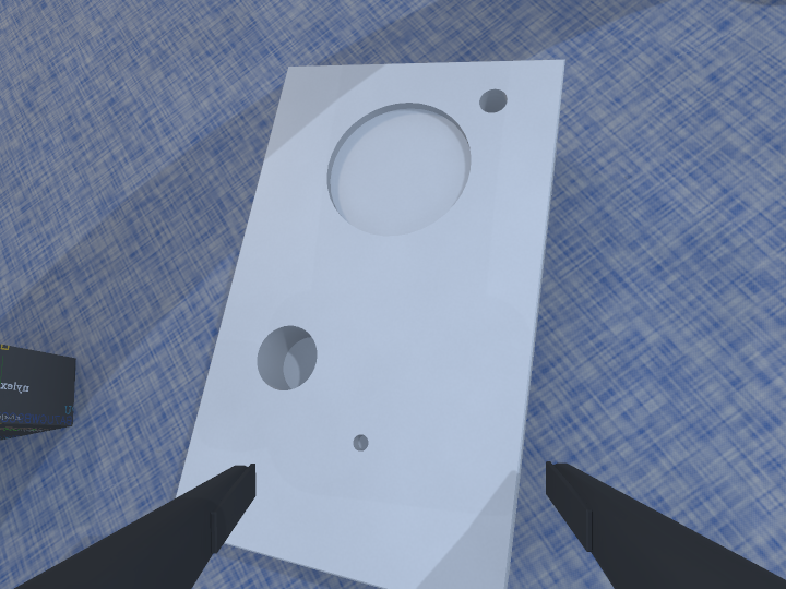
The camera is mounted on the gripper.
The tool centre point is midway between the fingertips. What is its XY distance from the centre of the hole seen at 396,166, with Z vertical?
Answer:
About 4 inches.
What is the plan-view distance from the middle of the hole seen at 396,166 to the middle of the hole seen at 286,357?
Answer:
About 3 inches.
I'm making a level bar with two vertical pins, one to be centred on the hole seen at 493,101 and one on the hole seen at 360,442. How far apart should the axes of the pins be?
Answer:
About 5 inches.
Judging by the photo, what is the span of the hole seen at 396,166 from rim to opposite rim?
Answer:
About 2 inches.
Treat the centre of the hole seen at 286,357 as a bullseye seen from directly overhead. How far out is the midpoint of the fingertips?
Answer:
About 2 inches.
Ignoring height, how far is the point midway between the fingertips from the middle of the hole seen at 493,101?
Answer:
About 5 inches.
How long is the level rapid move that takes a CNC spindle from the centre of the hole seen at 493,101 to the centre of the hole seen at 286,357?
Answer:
About 4 inches.
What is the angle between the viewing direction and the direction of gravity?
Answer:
About 22 deg.
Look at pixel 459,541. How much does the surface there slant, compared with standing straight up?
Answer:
About 90 deg.
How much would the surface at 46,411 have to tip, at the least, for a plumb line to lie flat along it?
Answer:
About 0 deg.
